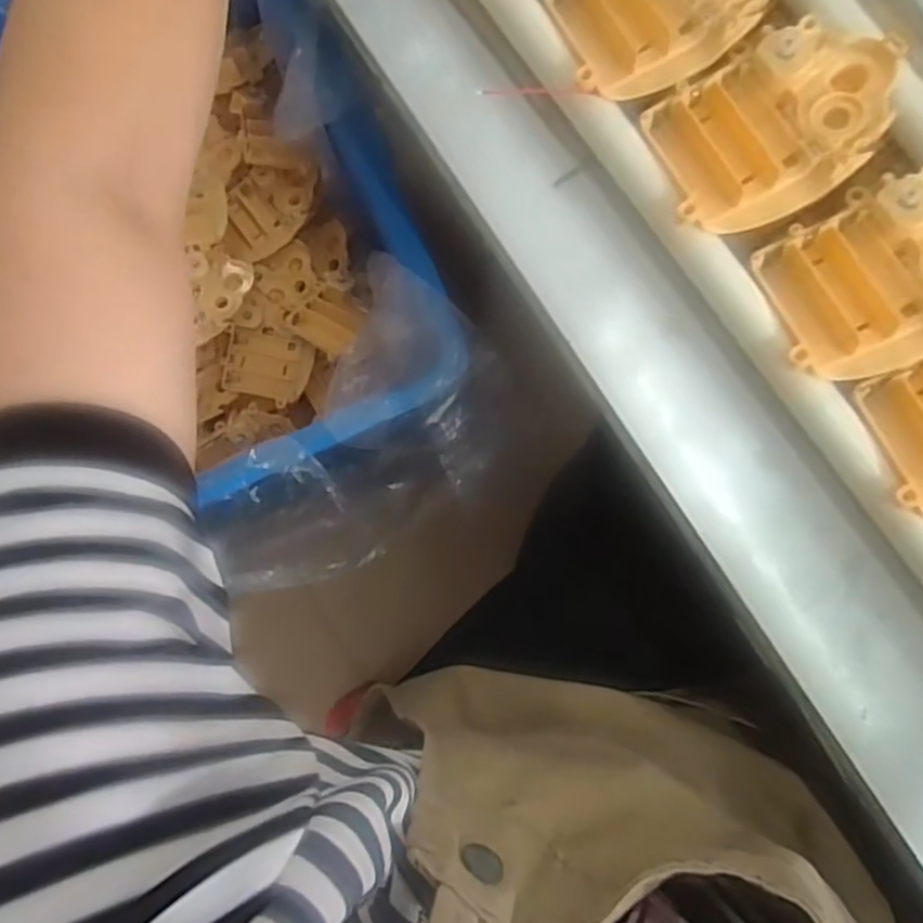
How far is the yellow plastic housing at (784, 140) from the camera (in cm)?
32.7
